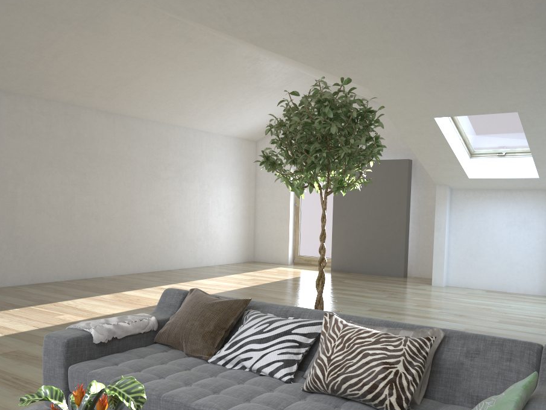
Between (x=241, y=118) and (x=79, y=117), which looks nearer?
(x=79, y=117)

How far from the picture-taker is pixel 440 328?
2.46 meters

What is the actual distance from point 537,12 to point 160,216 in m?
7.29

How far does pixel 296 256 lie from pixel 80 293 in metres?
5.56

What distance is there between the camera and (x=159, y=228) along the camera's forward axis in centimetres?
1023

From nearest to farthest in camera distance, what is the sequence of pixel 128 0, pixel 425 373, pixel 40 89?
pixel 425 373 < pixel 128 0 < pixel 40 89

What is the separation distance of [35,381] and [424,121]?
5542mm

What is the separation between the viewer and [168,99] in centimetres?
946

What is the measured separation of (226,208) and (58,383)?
29.5 feet

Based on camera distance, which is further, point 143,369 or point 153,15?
point 153,15

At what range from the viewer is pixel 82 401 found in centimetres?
130

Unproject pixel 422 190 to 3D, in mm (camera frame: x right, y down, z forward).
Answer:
(2856, -286, 10124)

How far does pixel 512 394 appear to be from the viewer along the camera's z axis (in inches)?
69.0

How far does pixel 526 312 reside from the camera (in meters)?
6.55

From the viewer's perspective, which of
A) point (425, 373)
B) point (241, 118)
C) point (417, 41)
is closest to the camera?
point (425, 373)

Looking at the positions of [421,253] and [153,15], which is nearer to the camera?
[153,15]

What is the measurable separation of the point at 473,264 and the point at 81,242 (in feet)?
21.2

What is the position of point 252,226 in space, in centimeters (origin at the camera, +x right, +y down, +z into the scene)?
(-46, 50, 1247)

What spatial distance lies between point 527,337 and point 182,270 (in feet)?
22.3

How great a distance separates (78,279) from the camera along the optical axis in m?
8.85

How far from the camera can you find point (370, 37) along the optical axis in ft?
19.2

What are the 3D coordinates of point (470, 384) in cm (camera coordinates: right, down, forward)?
(86, 78, 222)

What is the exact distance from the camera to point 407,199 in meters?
9.99
